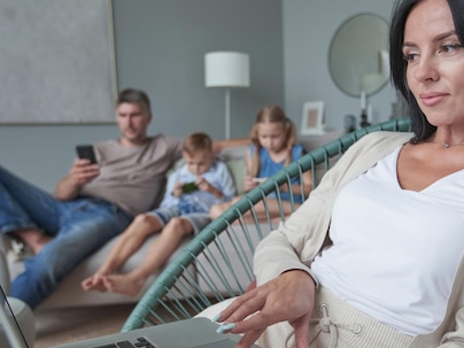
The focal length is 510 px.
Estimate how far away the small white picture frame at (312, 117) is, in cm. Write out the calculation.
Edges: (312, 101), (312, 134)
Actual size ~ 33.6 cm
Size in pixels = 134 - 101 = 33 px
Depth = focal length * actual size / size in pixels = 510 * 33.6 / 33 = 519.3 cm
